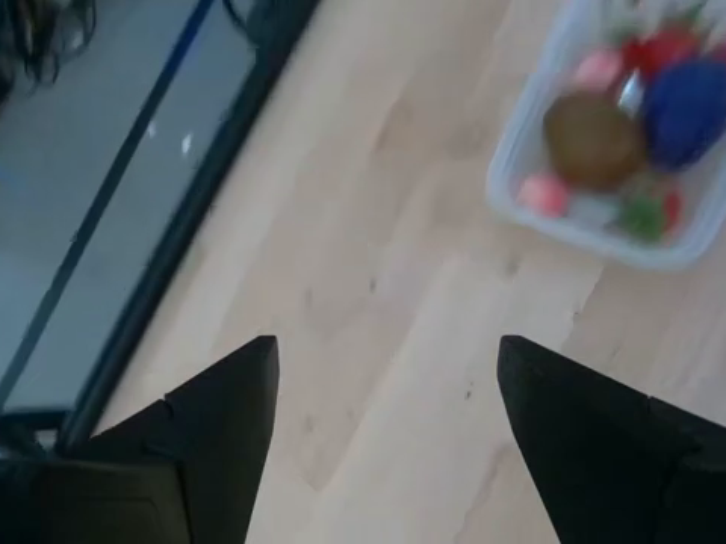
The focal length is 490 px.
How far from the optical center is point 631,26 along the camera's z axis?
13.11 inches

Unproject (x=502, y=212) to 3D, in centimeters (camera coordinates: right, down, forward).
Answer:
(9.6, -4.1, 34.2)

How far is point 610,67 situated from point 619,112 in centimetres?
4.2

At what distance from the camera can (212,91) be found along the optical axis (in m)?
1.55

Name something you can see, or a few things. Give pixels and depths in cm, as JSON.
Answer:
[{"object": "tupperware", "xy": [646, 136], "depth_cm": 29.6}]

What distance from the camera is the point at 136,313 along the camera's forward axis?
1.354ft

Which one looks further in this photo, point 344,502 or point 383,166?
point 383,166

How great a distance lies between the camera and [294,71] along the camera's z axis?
0.42m

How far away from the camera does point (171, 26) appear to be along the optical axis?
65.49 inches

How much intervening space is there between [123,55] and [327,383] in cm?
181.1

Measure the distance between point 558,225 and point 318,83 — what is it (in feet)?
0.76

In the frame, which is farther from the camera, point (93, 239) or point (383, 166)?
point (93, 239)

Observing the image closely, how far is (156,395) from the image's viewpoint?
40.8 centimetres

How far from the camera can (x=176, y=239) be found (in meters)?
0.41

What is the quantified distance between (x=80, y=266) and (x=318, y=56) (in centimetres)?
150.9

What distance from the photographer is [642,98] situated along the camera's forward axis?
11.75 inches

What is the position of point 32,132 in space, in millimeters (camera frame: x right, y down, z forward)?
(-1263, -534, 1818)

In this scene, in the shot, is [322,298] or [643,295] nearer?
[643,295]
